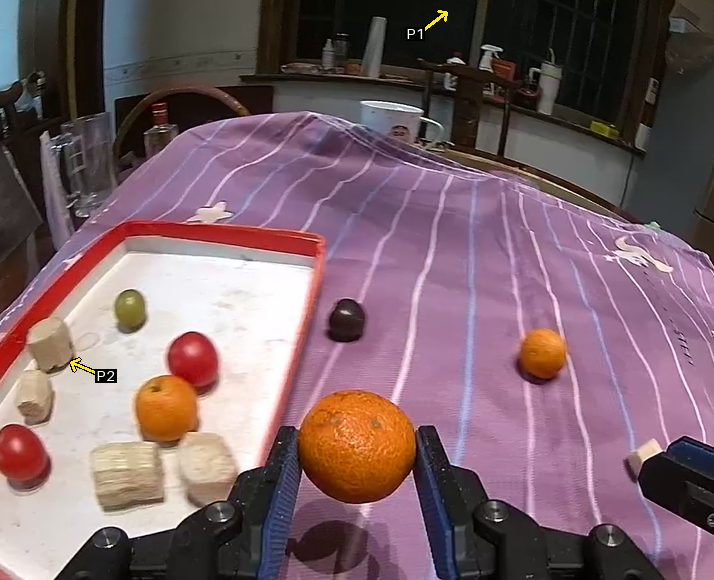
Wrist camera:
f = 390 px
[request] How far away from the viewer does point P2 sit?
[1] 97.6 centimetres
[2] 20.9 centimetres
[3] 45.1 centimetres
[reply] [2] 20.9 centimetres
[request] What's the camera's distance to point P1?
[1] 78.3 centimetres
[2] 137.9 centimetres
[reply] [2] 137.9 centimetres
